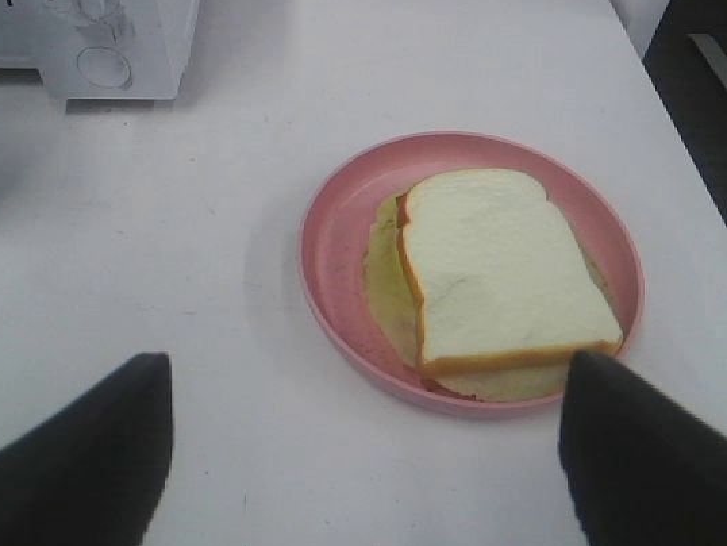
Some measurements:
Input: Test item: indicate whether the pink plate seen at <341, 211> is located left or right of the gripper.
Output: Left
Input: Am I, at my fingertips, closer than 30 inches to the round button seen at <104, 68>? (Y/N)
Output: Y
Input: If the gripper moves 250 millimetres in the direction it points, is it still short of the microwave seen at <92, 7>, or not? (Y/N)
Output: Y
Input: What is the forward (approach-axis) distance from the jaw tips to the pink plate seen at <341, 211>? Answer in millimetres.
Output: ~324 millimetres
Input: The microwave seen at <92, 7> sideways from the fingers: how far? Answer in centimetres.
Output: 17 centimetres to the left
